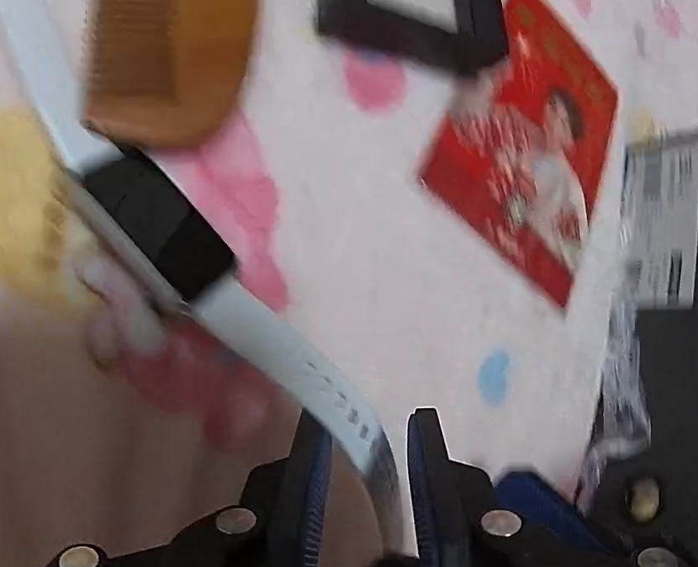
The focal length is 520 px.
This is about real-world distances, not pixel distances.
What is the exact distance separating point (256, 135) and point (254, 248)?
0.104ft

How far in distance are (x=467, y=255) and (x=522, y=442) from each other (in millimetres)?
80

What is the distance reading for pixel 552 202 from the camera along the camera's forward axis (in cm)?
20.2

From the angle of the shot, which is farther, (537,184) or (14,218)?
(537,184)

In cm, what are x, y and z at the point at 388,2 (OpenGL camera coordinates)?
(1.2, 8.8, -14.5)

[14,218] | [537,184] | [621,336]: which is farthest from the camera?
[621,336]

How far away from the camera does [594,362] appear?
0.222m

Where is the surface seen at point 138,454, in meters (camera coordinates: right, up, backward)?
(-0.053, -0.042, -0.116)

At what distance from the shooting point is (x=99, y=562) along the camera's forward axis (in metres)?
0.067

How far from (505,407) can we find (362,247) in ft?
0.280

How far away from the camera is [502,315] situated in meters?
0.184

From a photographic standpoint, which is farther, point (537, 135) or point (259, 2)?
point (537, 135)

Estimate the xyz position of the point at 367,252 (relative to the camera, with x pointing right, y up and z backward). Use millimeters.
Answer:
(6, 9, -156)

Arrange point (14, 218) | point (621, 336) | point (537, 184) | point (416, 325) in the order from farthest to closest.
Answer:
point (621, 336) → point (537, 184) → point (416, 325) → point (14, 218)

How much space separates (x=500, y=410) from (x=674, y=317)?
0.109 metres

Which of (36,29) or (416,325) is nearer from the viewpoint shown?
(36,29)

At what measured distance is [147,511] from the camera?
11.7cm

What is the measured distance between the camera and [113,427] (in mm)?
113

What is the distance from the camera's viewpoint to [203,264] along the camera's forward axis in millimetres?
112

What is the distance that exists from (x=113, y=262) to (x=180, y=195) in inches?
0.96

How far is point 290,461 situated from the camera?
0.321 feet

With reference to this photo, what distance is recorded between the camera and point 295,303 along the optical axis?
0.142 metres

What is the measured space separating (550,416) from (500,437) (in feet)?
0.105
